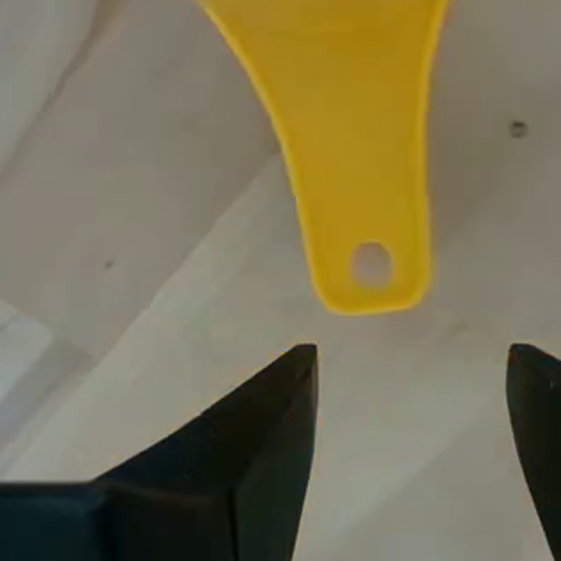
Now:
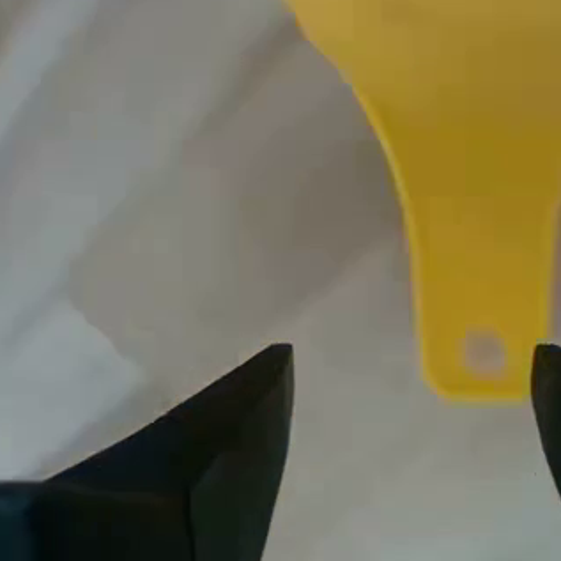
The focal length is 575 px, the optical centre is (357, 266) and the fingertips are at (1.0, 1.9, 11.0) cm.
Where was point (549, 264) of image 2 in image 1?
[418, 167]
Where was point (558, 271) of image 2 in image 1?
[435, 178]
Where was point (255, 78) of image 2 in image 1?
[107, 13]
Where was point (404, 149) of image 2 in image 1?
[270, 76]
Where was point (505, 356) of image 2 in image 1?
[393, 269]
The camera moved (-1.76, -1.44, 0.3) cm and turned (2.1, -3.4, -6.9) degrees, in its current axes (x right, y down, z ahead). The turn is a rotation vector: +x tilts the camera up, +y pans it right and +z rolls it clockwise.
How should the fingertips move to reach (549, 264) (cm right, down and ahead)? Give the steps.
In image 1: (418, 167)
Lens distortion: small
With the camera's turn undone = (418, 167) rotated by (-2.1, 3.4, 6.9) degrees = (463, 198)
Disparity in x = 463 − 549 = -86 px
Pixels from centre = 463 − 357 = 106 px
Depth = (focal length × move right − pixels from centre × move ahead) ÷ disparity = (575 × (-1.76) − 106 × 0.3) ÷ (-86) = (-1012 − 31.8) ÷ (-86) = -1043.8 ÷ (-86) = 12.1 cm
Right of the camera = (x − centre x) × depth ÷ focal length = (549 − 357) × 12.1 ÷ 575 = 4.0 cm
Down from the camera = (y − centre y) × depth ÷ focal length = (264 − 266) × 12.1 ÷ 575 = 0.0 cm
Offset = (right, down, depth) − fingertips = (4.0, 0.0, 12.1) − (1.0, 1.9, 11.0) = (3.0, -1.9, 1.1) cm
Between the fingers? no
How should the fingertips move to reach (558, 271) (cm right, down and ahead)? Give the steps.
In image 1: (435, 178)
Lens distortion: small
With the camera's turn undone = (435, 178) rotated by (-2.1, 3.4, 6.9) degrees = (478, 211)
Disparity in x = 478 − 558 = -80 px
Pixels from centre = 478 − 357 = 121 px
Depth = (focal length × move right − pixels from centre × move ahead) ÷ disparity = (575 × (-1.76) − 121 × 0.3) ÷ (-80) = (-1012 − 36.3) ÷ (-80) = -1048.3 ÷ (-80) = 13.1 cm
Right of the camera = (x − centre x) × depth ÷ focal length = (558 − 357) × 13.1 ÷ 575 = 4.6 cm
Down from the camera = (y − centre y) × depth ÷ focal length = (271 − 266) × 13.1 ÷ 575 = 0.1 cm
Offset = (right, down, depth) − fingertips = (4.6, 0.1, 13.1) − (1.0, 1.9, 11.0) = (3.6, -1.8, 2.1) cm
Between the fingers? no
